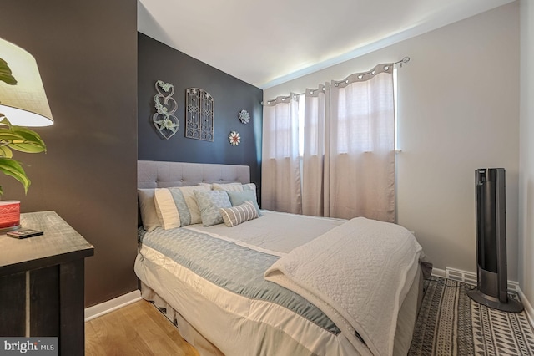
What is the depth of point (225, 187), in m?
2.59
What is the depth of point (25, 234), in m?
0.78
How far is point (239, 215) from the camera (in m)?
2.14
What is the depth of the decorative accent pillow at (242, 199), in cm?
239.6
